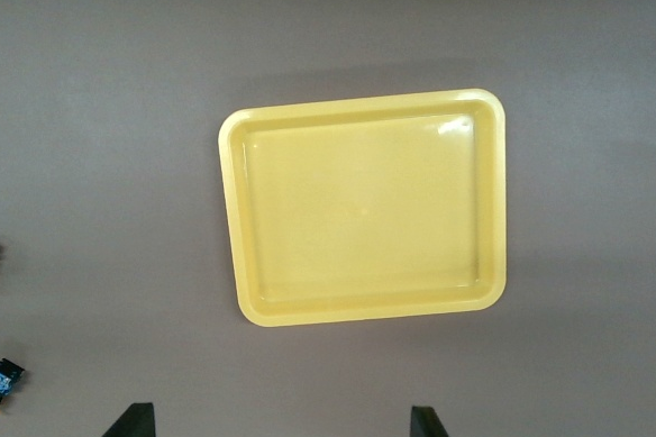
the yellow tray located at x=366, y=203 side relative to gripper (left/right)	right
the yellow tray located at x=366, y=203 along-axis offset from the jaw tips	391 millimeters
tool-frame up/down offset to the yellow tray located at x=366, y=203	81 millimeters up
